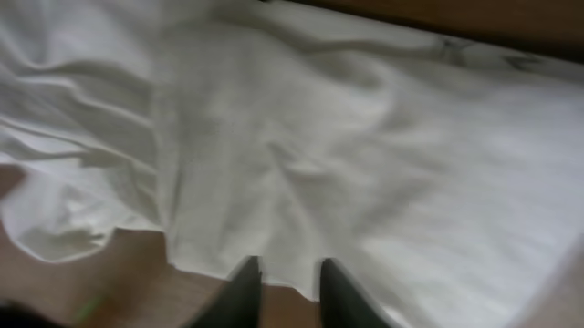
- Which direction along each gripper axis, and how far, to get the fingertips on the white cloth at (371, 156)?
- Along the gripper's own axes, the white cloth at (371, 156) is offset from the fingertips by 39 millimetres to the right, 16 millimetres up and 57 millimetres forward.
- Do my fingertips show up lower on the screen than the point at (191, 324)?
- No.
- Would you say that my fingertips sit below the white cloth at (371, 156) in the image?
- Yes.
